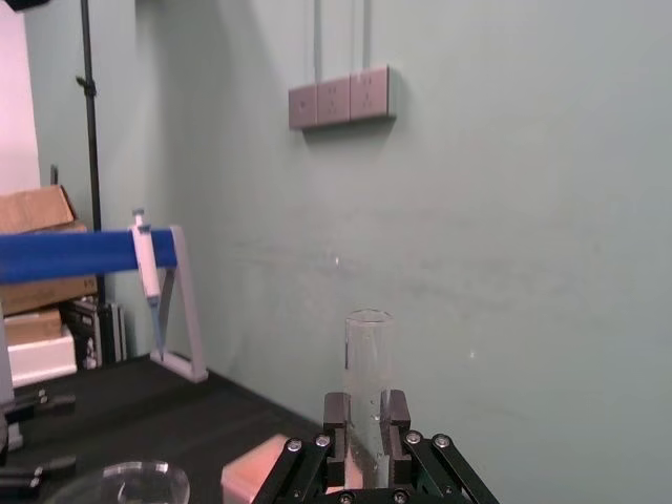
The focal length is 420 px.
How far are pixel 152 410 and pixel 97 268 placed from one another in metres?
0.237

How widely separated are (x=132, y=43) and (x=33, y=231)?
2.582ft

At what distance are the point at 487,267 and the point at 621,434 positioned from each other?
0.310 meters

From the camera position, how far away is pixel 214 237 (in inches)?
48.22

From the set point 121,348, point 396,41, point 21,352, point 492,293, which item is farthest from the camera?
point 121,348

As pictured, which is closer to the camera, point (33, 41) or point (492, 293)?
point (492, 293)

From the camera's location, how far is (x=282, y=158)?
1.004 meters

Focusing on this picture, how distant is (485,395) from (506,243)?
27.3cm

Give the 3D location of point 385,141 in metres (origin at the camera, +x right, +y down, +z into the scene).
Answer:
(0.090, -0.231, 0.813)

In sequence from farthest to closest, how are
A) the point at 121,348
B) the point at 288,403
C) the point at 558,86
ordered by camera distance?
the point at 121,348 > the point at 288,403 > the point at 558,86

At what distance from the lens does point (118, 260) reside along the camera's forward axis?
2.185 feet

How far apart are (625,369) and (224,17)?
1192mm

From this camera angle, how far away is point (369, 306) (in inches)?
34.66

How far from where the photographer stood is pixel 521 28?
2.085 ft

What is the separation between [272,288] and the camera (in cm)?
108.0

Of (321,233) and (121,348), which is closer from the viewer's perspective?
(321,233)

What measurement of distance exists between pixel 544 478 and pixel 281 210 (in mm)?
766

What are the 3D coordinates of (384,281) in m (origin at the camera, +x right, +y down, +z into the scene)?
(0.091, 0.048, 0.847)

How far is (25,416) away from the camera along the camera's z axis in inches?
15.64

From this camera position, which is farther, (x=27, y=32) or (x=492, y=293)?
(x=27, y=32)

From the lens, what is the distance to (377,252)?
2.797ft

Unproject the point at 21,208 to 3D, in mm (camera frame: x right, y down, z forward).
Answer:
(-1192, -188, 1532)

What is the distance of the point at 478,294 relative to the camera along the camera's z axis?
72.2cm
